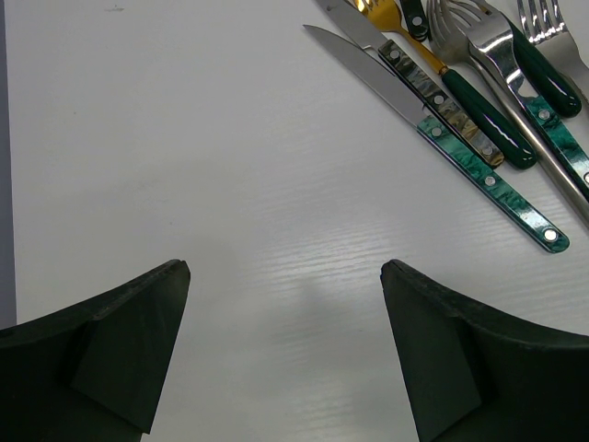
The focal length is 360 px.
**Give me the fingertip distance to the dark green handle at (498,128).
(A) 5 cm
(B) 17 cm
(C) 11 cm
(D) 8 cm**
B

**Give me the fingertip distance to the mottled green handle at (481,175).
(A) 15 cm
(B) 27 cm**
A

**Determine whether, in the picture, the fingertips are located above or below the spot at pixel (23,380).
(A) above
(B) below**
A

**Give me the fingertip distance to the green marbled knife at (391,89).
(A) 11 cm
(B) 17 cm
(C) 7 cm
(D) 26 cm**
B

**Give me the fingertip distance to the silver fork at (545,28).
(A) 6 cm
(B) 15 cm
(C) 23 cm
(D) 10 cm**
C

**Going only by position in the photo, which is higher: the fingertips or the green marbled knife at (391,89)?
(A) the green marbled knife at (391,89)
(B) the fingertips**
A

